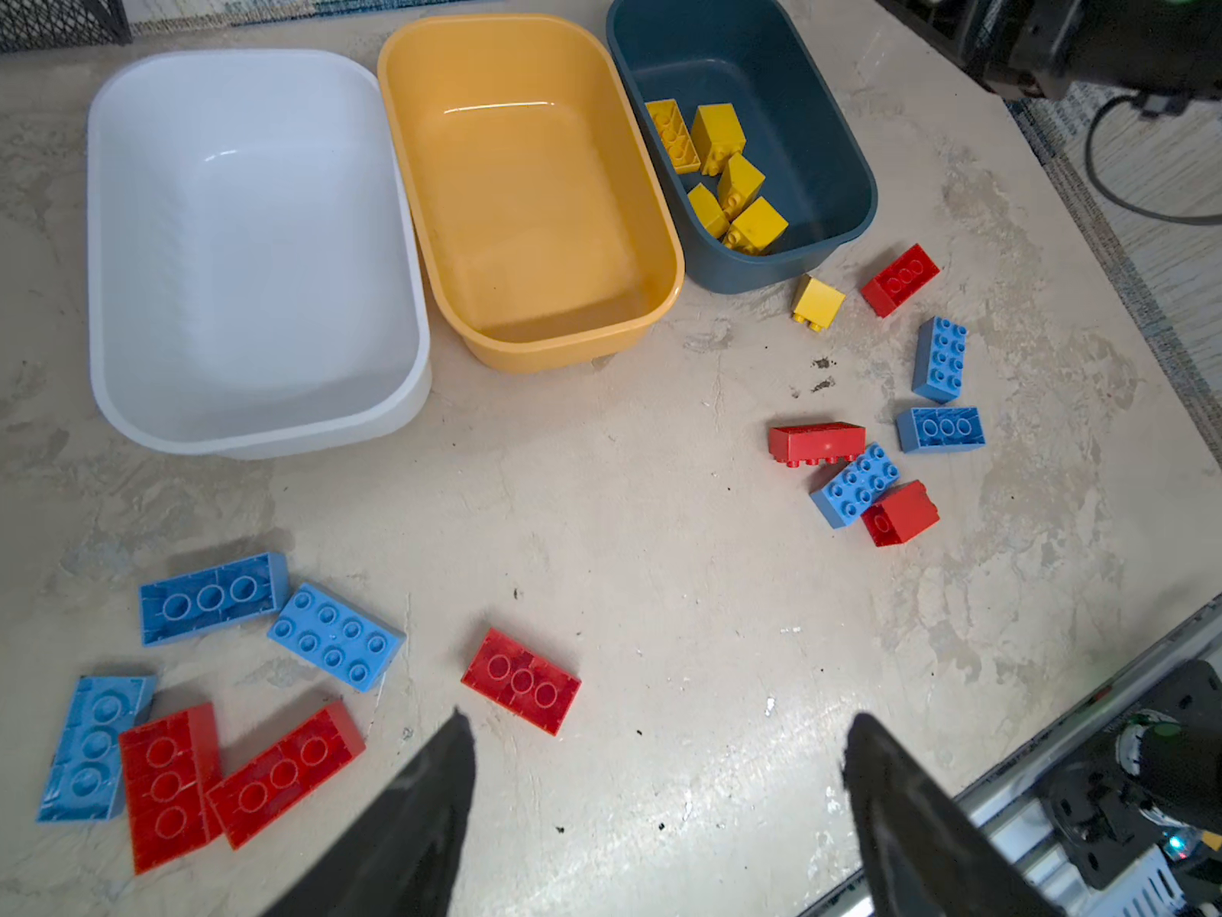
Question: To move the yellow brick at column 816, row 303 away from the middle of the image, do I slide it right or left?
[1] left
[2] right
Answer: [2]

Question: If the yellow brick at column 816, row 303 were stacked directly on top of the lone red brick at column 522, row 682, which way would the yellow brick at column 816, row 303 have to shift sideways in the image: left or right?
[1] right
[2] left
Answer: [2]

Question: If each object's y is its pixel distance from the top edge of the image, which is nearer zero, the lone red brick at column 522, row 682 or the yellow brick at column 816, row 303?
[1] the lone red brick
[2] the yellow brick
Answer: [2]

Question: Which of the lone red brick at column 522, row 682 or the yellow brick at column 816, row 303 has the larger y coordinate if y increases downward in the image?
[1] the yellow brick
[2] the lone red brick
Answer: [2]

